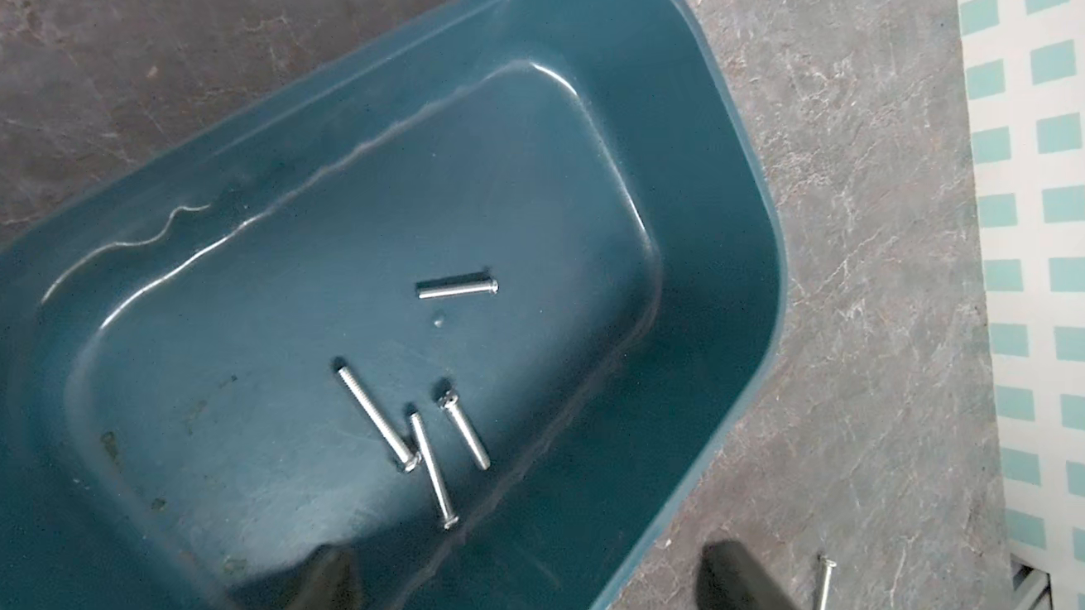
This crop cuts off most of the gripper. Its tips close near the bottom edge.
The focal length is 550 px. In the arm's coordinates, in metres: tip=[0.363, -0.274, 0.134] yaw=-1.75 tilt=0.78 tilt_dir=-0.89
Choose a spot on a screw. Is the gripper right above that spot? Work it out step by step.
Screw: at (452, 398)
Where the gripper would land: (338, 450)
Offset right in the image ≈ 0.041 m
Offset up in the image ≈ 0.014 m
Image right, in the arm's axes = (cos(yaw), sin(yaw)) = (cos(-1.75), sin(-1.75)) = (-0.178, -0.984)
Image up, in the arm's axes = (-sin(yaw), cos(yaw)) = (0.984, -0.178)
Move = offset right × image right + offset up × image up = 0.041 × (-0.178, -0.984) + 0.014 × (0.984, -0.178) = (0.006, -0.043) m
Target = tip + move = (0.363, -0.274) + (0.006, -0.043) = (0.369, -0.317) m
Distance to move = √(0.006² + (-0.043)²) = 0.043 m
Lined up (within 0.02 m)? 0.043 ≥ 0.02, so no
